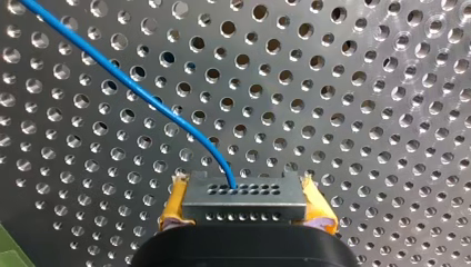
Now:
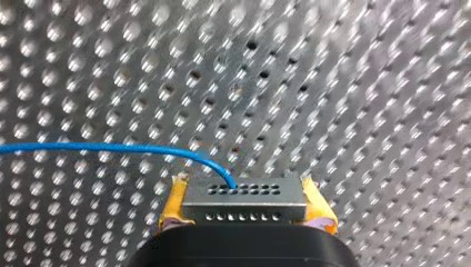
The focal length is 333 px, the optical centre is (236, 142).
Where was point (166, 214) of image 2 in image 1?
on the gripper
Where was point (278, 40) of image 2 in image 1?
out of view
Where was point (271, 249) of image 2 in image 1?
on the gripper
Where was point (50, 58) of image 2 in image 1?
out of view
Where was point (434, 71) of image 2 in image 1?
out of view
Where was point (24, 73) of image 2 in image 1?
out of view
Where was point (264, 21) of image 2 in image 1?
out of view
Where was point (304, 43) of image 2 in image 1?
out of view
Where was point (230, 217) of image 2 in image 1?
moved
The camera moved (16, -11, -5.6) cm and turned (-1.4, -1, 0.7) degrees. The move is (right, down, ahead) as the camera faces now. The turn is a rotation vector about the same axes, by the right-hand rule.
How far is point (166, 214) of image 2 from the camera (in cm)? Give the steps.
Match in image 1: it moves with the camera, so can't triangulate
Estimated depth: about 11.3 cm
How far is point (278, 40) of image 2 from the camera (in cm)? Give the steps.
Match in image 1: out of view, so can't triangulate
Estimated depth: about 20.3 cm
